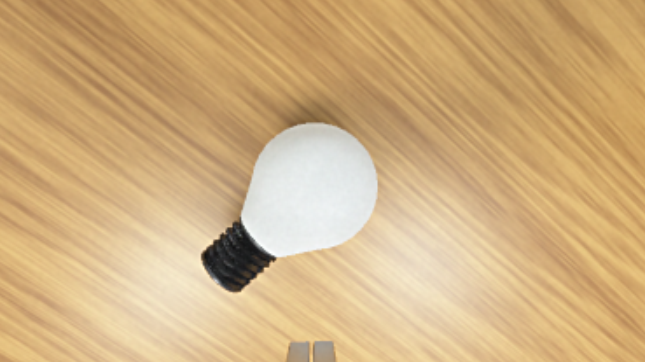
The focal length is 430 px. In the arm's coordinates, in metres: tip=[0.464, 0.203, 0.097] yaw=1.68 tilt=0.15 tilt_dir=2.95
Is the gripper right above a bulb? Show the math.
Bulb: pixel (296, 203)
Spot straight below the gripper: (308, 257)
Offset right in the image: about -0.004 m
Offset up in the image: about 0.043 m
Image right, in the arm's axes = (cos(yaw), sin(yaw)) = (cos(1.68), sin(1.68)) = (-0.109, 0.994)
Image up, in the arm's axes = (-sin(yaw), cos(yaw)) = (-0.994, -0.109)
Move = offset right * image right + offset up * image up = -0.004 * (-0.109, 0.994) + 0.043 * (-0.994, -0.109) = (-0.042, -0.009) m
Goal = tip + move = (0.464, 0.203) + (-0.042, -0.009) = (0.422, 0.194) m
Length of the move = sqrt((-0.042)^2 + (-0.009)^2) = 0.043 m
Lined up (within 0.02 m)? 0.043 >= 0.02, so no
